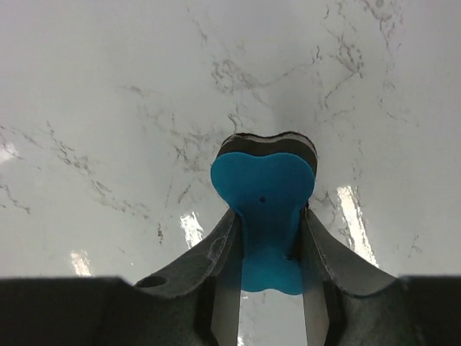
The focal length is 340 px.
Find a blue eraser. Give the pixel, then the depth in m. Format: JSON
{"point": [262, 190], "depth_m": 0.122}
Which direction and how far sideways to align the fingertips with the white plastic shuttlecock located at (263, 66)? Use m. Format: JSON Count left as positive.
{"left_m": null}
